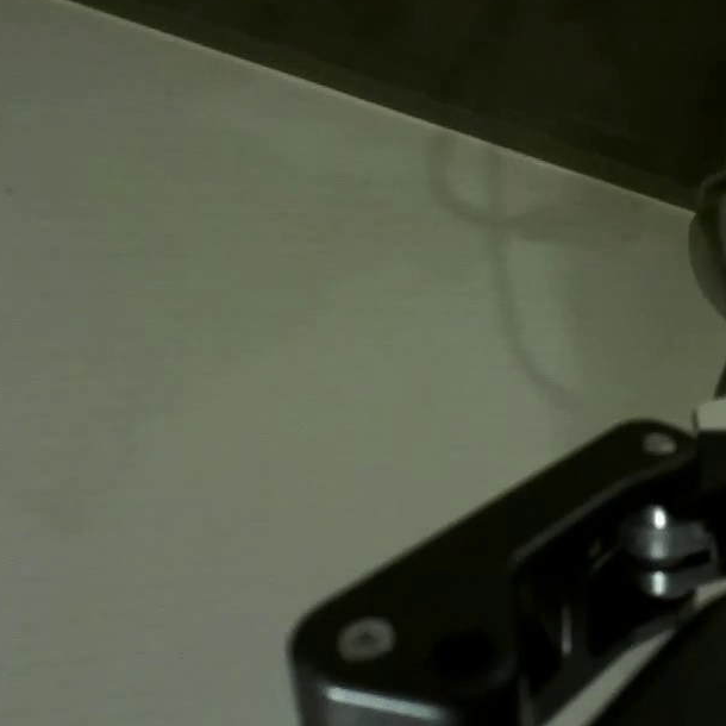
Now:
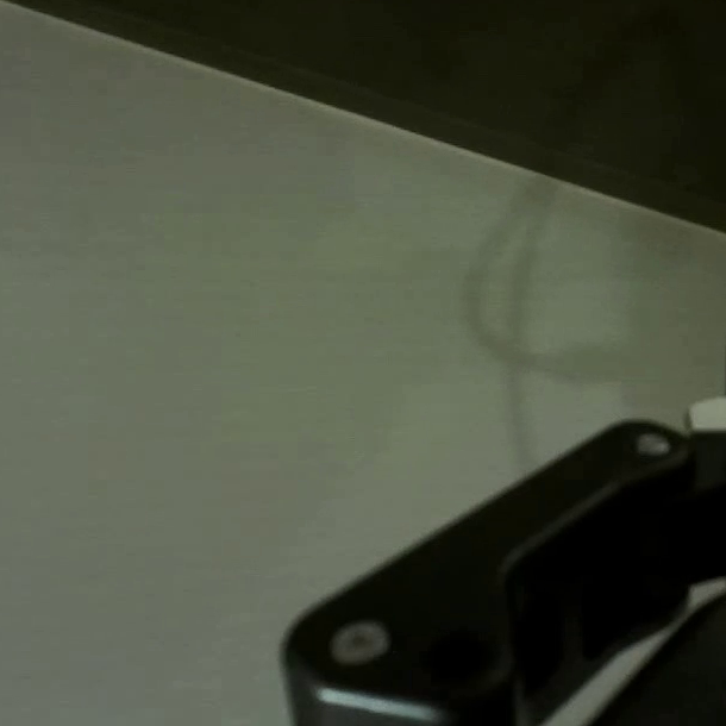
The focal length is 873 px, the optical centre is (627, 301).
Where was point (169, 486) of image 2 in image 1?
[113, 465]
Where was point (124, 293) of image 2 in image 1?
[51, 266]
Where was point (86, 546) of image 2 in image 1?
[32, 527]
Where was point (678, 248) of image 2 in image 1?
[628, 219]
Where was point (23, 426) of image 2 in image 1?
out of view
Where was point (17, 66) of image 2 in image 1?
out of view
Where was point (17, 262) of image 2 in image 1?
out of view
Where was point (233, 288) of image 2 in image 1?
[168, 261]
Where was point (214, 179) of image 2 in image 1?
[140, 142]
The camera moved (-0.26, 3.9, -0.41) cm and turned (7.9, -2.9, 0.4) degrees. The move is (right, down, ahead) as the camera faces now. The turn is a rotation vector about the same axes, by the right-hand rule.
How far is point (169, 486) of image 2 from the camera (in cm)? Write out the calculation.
Match in image 1: (113, 465)
Lens distortion: small
With the camera's turn undone = (113, 465) rotated by (-7.9, 2.9, -0.4) degrees = (155, 591)
Disparity in y = 591 - 486 = 105 px
Pixels from centre = 591 - 301 = 290 px
Depth = (focal length · move down - pixels from centre · move ahead) / disparity = (873 · 3.9 - 290 · (-0.41)) / 105 = (3404.7 - (-118.9)) / 105 = 3523.6 / 105 = 33.6 cm
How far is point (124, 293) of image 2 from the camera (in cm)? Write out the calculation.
Match in image 1: (51, 266)
Lens distortion: small
With the camera's turn undone = (51, 266) rotated by (-7.9, 2.9, -0.4) degrees = (110, 390)
Disparity in y = 390 - 293 = 97 px
Pixels from centre = 390 - 301 = 89 px
Depth = (focal length · move down - pixels from centre · move ahead) / disparity = (873 · 3.9 - 89 · (-0.41)) / 97 = (3404.7 - (-36.49)) / 97 = 3441.19 / 97 = 35.5 cm
